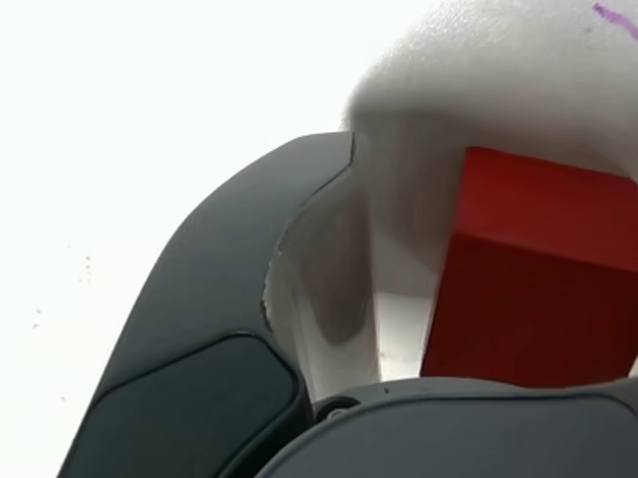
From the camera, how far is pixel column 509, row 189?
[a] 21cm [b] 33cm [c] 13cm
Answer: [c]
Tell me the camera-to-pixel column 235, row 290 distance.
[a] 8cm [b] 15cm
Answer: [a]
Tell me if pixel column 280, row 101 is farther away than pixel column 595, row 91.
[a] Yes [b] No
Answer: [a]
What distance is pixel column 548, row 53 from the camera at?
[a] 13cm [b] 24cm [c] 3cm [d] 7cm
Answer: [a]
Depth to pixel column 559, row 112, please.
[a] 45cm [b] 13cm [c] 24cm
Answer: [b]
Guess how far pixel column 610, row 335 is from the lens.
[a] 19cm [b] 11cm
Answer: [b]
